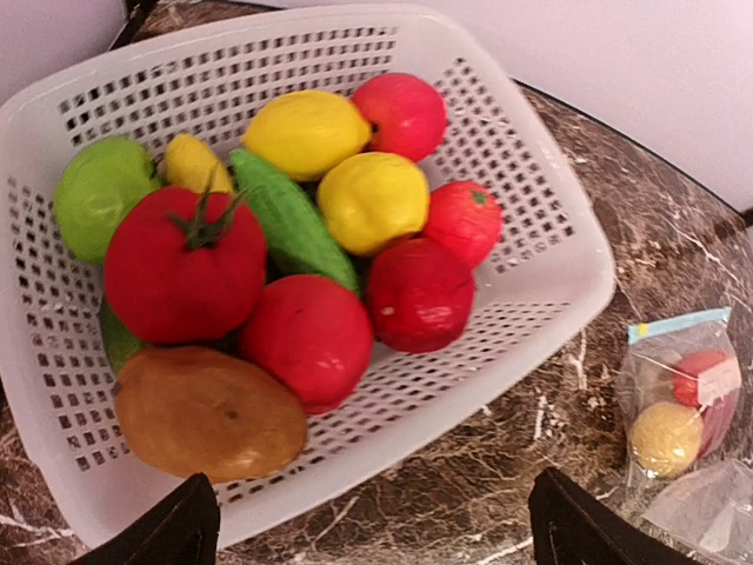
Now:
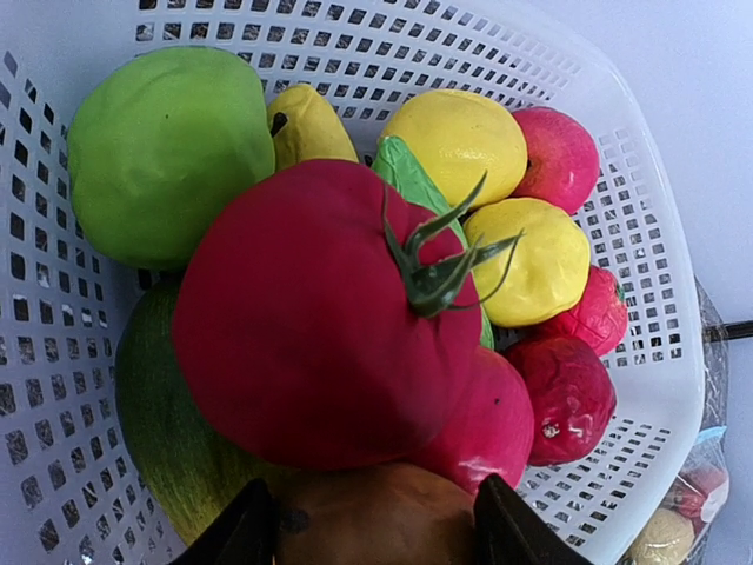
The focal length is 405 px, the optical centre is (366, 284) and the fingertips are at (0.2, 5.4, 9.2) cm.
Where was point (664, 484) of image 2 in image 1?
[546, 345]
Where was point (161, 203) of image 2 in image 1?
[96, 226]
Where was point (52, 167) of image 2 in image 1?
[48, 225]
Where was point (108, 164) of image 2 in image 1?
[70, 215]
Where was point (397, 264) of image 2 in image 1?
[181, 230]
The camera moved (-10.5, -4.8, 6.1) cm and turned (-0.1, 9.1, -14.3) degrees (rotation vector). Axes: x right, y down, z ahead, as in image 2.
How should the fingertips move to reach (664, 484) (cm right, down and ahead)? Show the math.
Match in image 1: (546, 345)
Lens distortion: too large to triangulate
Depth by eye ≈ 15.9 cm
Right of the camera ≈ 16.2 cm
Down from the camera ≈ 10.9 cm
From the fingertips = (right, down, depth) - fingertips = (16.2, 10.9, 15.9) - (0.2, 5.4, 9.2) = (16.0, 5.5, 6.7) cm
Would the fingertips close on that exact spot? no
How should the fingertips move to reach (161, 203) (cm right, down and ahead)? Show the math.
Match in image 1: (96, 226)
Lens distortion: too large to triangulate
Depth by eye ≈ 9.9 cm
Right of the camera ≈ -5.6 cm
Down from the camera ≈ -2.2 cm
From the fingertips = (right, down, depth) - fingertips = (-5.6, -2.2, 9.9) - (0.2, 5.4, 9.2) = (-5.8, -7.6, 0.7) cm
Would the fingertips close on that exact spot? no
